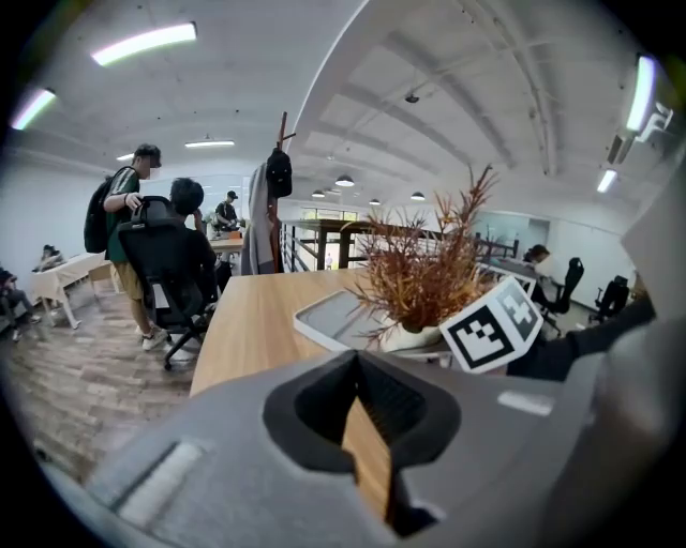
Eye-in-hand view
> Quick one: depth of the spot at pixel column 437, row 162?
4383 mm
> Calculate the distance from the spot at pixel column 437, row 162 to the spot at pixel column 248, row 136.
5719 mm
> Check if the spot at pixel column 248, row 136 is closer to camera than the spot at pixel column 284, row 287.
No
